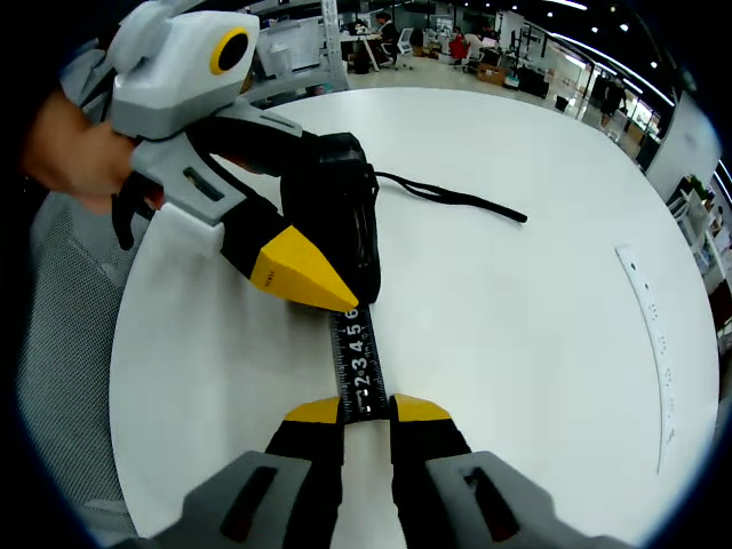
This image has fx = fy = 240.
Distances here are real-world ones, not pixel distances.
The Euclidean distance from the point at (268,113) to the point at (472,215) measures 7 in.
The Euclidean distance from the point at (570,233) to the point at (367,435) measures 10 in.
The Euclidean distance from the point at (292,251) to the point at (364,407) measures 3 in.
